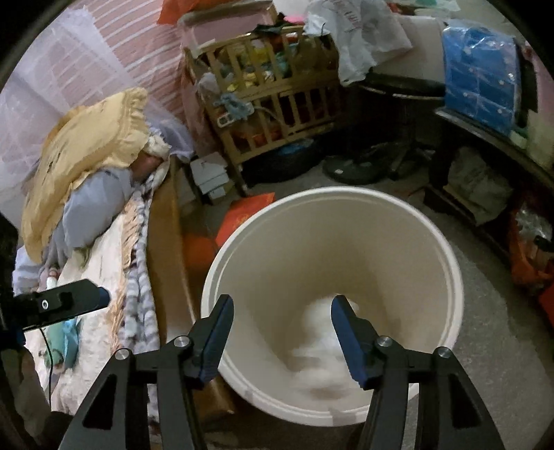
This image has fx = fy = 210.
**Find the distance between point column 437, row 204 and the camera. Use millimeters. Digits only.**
701

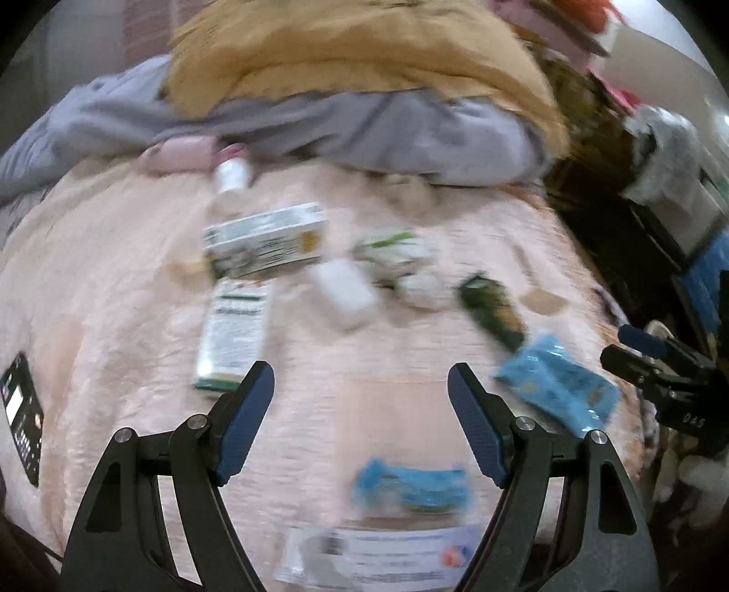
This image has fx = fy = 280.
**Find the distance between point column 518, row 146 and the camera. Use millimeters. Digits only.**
319

